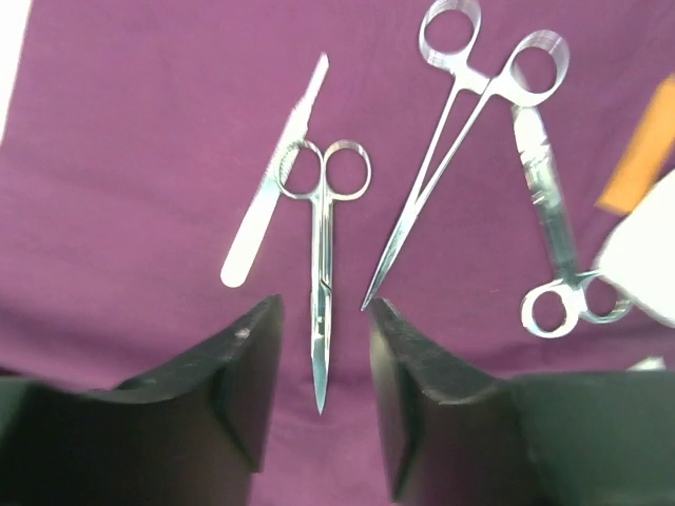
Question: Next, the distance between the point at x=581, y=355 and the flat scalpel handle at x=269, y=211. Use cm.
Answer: About 17.7 centimetres

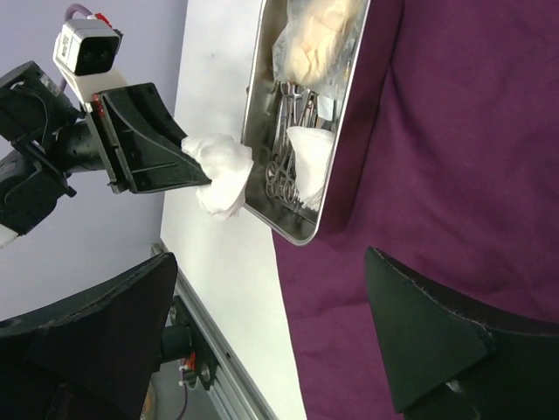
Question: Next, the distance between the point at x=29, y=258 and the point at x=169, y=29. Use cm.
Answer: About 55.0 centimetres

